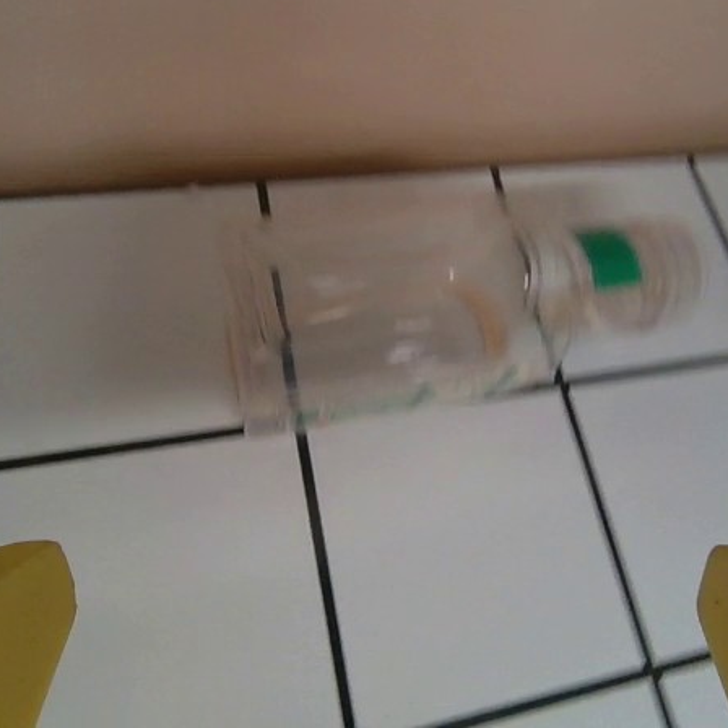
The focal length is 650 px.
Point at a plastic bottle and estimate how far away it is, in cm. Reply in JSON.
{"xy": [397, 309], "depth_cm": 23.9}
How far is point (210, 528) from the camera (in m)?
0.201
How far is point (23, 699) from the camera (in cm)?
8.4
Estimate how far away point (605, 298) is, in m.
0.208
